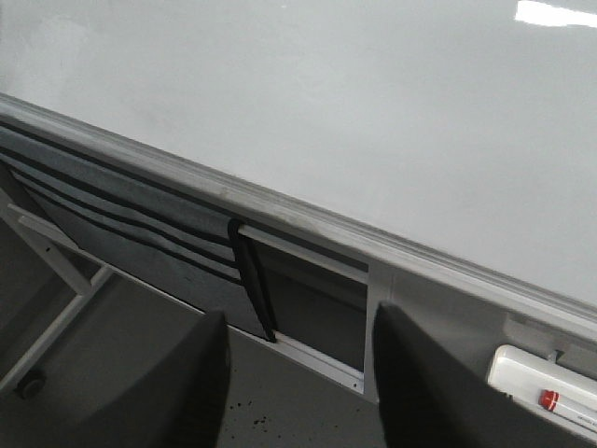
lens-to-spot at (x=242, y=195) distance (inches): 12.4
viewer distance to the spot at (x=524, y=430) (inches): 2.5
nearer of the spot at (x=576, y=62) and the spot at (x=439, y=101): spot at (x=576, y=62)
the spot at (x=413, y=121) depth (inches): 9.8
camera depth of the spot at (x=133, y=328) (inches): 45.8
